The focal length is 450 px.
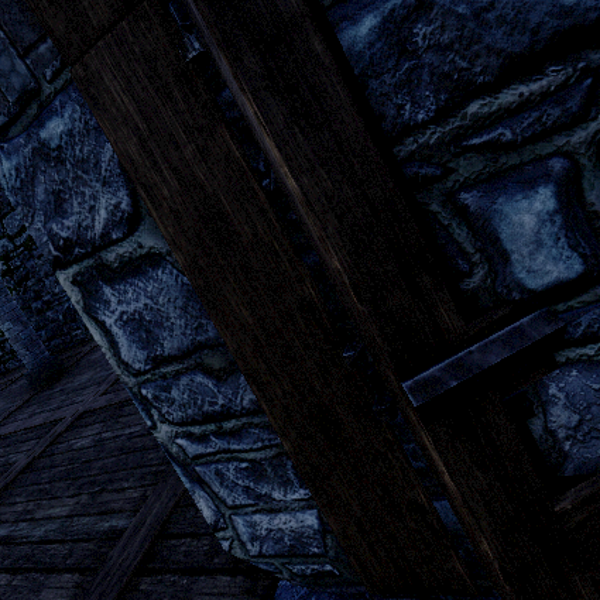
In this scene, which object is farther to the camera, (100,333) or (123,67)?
(100,333)

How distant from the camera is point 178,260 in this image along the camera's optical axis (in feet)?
4.98

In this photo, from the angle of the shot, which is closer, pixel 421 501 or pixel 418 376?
pixel 418 376

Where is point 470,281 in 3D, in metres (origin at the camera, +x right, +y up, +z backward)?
(0.45, 0.06, -1.30)

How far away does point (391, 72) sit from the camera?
110 centimetres

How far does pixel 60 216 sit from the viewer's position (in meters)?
1.61

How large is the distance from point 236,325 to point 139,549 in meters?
2.10

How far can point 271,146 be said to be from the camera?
1.05m

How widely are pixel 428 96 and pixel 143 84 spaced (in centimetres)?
82

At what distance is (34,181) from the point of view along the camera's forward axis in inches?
61.6

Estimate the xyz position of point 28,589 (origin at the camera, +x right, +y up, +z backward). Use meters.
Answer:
(-1.84, -1.93, -3.09)

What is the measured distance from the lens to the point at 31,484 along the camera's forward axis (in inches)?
183

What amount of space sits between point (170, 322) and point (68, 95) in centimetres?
88

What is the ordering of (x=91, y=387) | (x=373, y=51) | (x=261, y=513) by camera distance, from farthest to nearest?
(x=91, y=387), (x=261, y=513), (x=373, y=51)

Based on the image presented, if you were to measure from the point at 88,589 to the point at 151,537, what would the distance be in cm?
43

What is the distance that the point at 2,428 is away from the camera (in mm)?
7119

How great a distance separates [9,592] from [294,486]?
8.89 ft

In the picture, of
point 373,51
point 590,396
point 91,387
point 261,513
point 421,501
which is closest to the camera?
point 373,51

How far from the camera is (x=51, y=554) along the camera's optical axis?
3.34 metres

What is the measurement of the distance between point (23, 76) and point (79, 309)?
932 mm

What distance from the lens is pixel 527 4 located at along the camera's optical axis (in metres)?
0.98

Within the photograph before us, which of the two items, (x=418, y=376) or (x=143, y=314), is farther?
(x=143, y=314)

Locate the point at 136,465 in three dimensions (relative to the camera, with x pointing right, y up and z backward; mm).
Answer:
(-1446, -1406, -3967)
